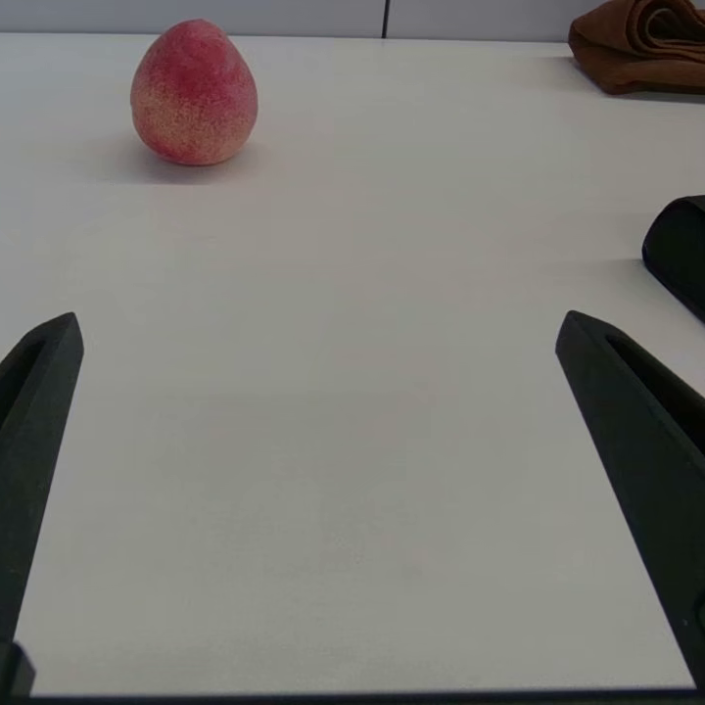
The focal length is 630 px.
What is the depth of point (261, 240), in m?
0.328
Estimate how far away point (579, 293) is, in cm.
29.7
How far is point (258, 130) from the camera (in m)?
0.431
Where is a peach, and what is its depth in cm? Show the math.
Pixel: (195, 91)
Edges: (154, 42), (231, 158)
Size in pixels = √((231 - 154)² + (158 - 42)²) = 139 px
Physical size ≈ 7.5 cm
Distance = focal length · physical size / size in pixels = 630 · 7.5 / 139 = 34.0 cm
